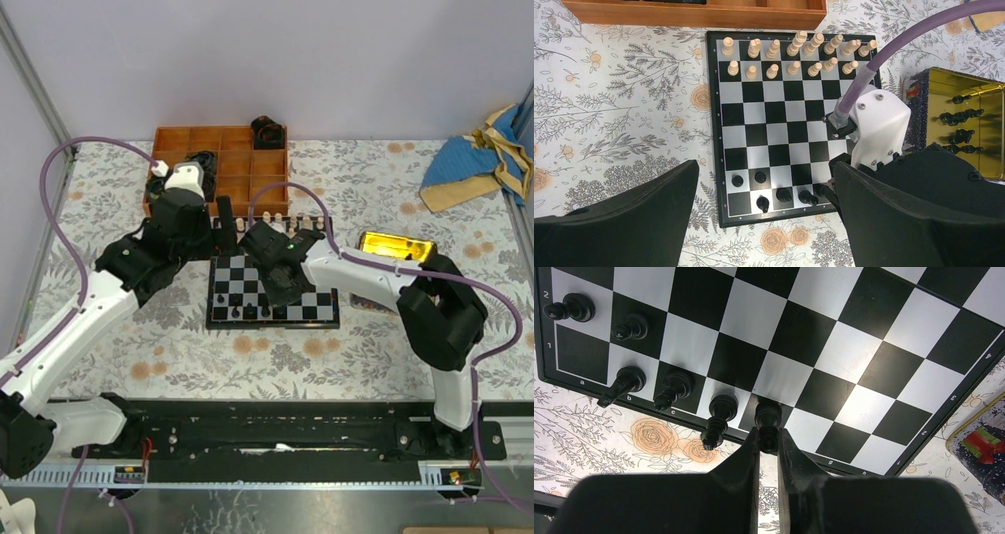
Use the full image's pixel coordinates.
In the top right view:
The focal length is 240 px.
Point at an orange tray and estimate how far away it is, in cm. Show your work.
Position in the image: (695, 13)
Edge pixels: (575, 15), (825, 15)
Apparent size = 825 - 575 = 250 px
Real size ~ 34.3 cm
Distance = focal length * real size / apparent size = 240 * 34.3 / 250 = 32.9 cm
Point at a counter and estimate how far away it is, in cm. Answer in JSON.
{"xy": [635, 111], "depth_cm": 33.3}
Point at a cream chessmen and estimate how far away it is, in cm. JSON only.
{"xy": [796, 42], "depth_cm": 33.4}
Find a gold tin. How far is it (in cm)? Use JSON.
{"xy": [979, 89], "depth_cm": 43.5}
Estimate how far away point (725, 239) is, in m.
0.344
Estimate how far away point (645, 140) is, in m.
0.333
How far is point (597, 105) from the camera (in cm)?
32.4
